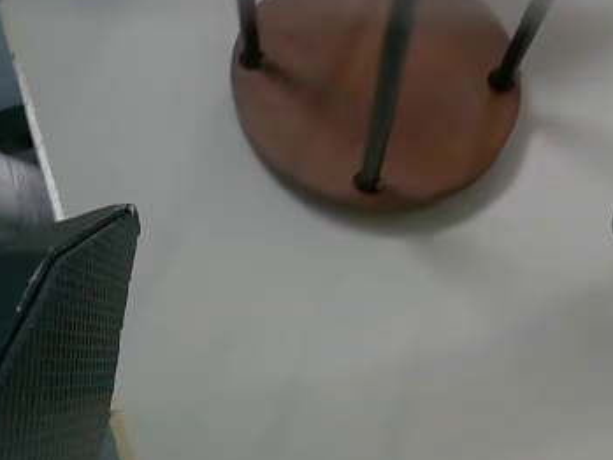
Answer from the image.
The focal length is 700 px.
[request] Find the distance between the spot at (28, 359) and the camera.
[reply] It's roughly 6.7 centimetres from the lens.
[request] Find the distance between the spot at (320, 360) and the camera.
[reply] It's roughly 22.6 centimetres from the lens.
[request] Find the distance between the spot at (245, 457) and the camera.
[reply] It's roughly 21.7 centimetres from the lens.
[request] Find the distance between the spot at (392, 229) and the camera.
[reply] It's roughly 23.9 centimetres from the lens.
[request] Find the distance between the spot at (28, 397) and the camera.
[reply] It's roughly 6.7 centimetres from the lens.
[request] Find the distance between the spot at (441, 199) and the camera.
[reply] It's roughly 23.7 centimetres from the lens.
